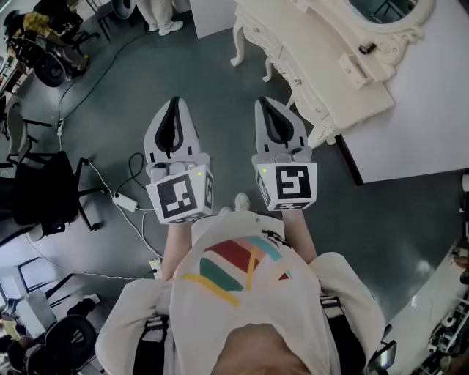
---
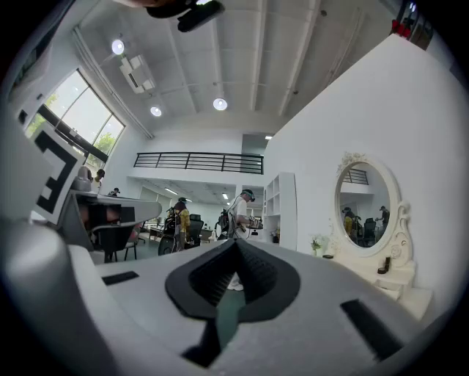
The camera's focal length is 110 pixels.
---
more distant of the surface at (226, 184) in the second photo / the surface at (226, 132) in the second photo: The surface at (226, 132) in the second photo.
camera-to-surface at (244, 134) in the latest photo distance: 4.81 m.
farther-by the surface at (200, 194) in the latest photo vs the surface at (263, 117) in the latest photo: 0.90 m.
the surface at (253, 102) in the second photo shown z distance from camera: 4.09 m.
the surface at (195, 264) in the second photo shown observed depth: 0.06 m.
